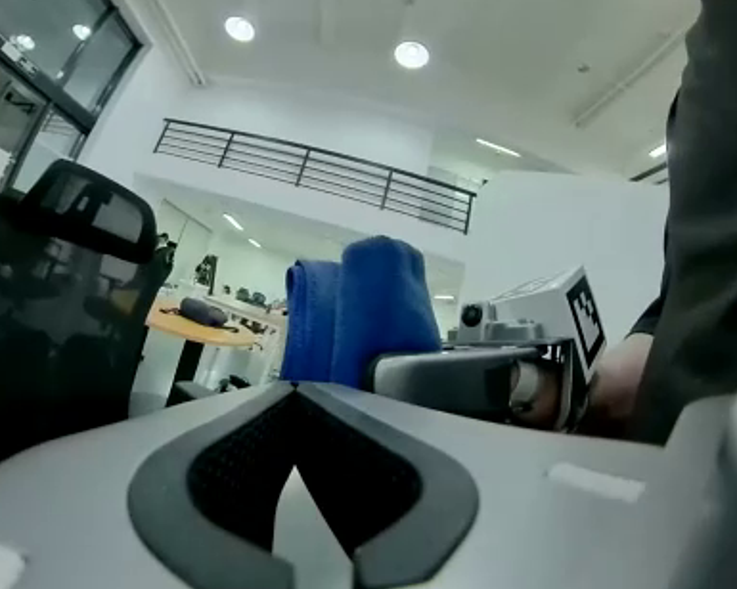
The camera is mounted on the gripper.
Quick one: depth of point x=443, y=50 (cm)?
376.2 cm
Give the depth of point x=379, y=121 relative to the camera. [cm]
483.7 cm
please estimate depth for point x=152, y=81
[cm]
328.0 cm
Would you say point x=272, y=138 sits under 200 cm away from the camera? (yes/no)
No
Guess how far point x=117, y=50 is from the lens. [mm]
2522 mm
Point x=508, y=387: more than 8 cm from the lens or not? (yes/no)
Yes
